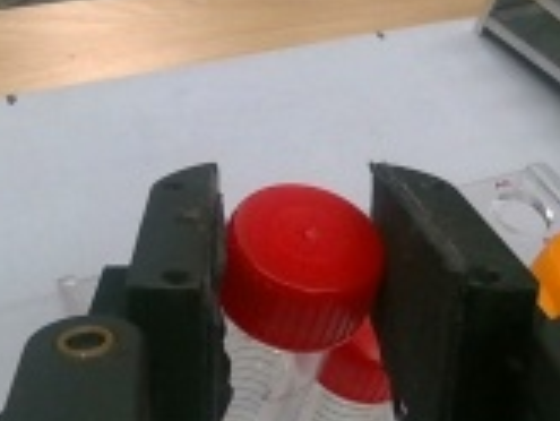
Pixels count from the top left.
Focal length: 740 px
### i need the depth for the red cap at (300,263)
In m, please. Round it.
0.10 m

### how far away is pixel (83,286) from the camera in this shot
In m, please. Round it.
0.26 m

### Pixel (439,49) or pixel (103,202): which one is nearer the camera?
pixel (103,202)

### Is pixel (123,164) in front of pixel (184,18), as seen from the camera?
yes

